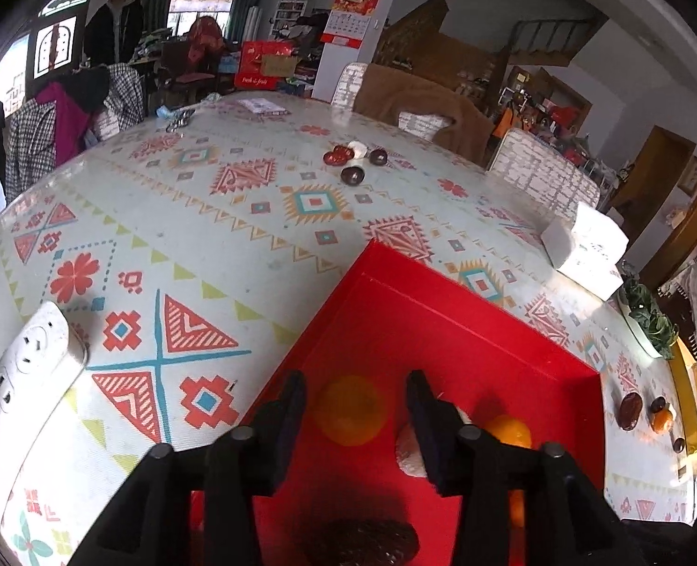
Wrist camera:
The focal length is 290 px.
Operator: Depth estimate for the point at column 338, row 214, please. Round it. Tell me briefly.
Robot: The distance between the lens and the point at column 338, row 214 is 27 cm.
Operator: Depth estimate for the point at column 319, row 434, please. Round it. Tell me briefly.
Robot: The distance between the lens and the point at column 319, row 434 is 13 cm.
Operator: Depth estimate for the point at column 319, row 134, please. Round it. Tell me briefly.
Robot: The distance between the lens and the point at column 319, row 134 is 43 cm.
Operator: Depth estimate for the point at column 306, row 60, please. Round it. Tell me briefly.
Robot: The distance between the lens and the point at column 306, row 60 is 198 cm.
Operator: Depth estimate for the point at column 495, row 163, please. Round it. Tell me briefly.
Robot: The distance between the lens and the point at column 495, row 163 is 72 cm.
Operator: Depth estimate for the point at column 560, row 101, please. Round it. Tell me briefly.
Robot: The distance between the lens and the point at column 560, row 101 is 280 cm.
